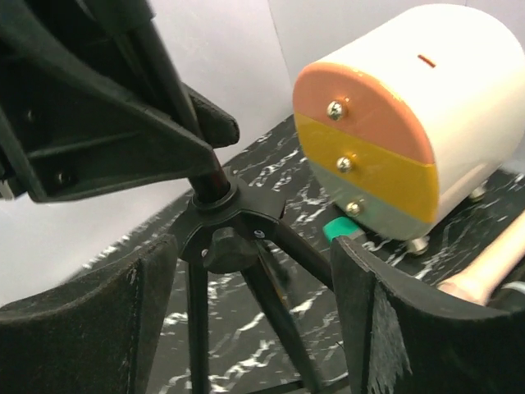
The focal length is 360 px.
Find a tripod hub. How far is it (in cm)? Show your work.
Position in the image: (228, 245)
Endpoints: (210, 244), (251, 265)
Apparent size = √((251 - 210)² + (265 - 244)²) = 46 px
True size ≈ 2.3 cm
Distance from the camera = focal length · true size / apparent size = 360 · 2.3 / 46 = 18.0 cm
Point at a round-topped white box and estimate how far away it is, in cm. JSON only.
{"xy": [414, 107], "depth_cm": 32.2}
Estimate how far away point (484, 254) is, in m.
0.410
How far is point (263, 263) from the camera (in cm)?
23.4
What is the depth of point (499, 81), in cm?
35.7
